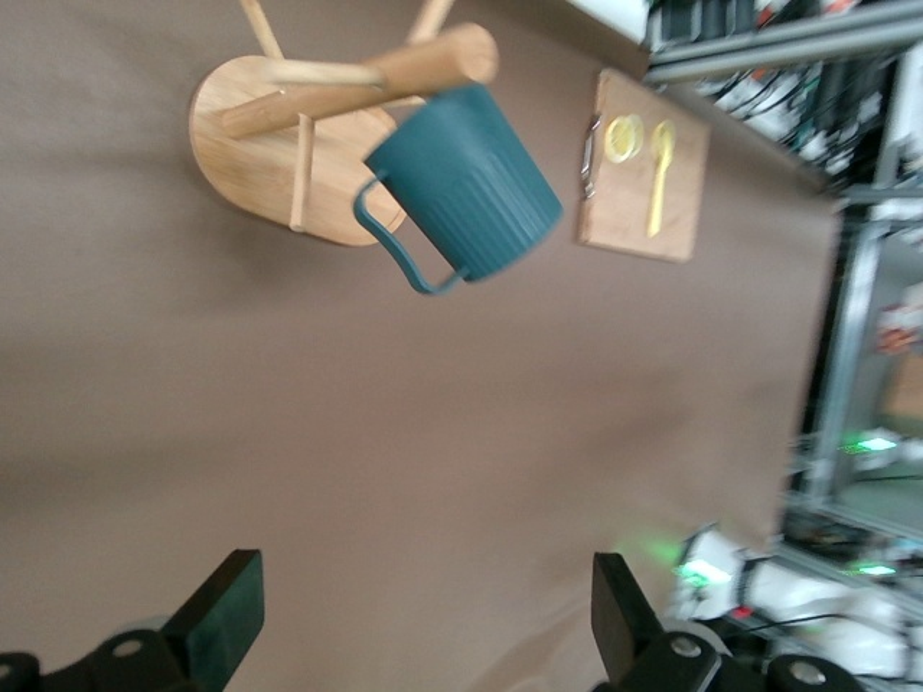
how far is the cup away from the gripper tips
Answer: About 20.6 cm.
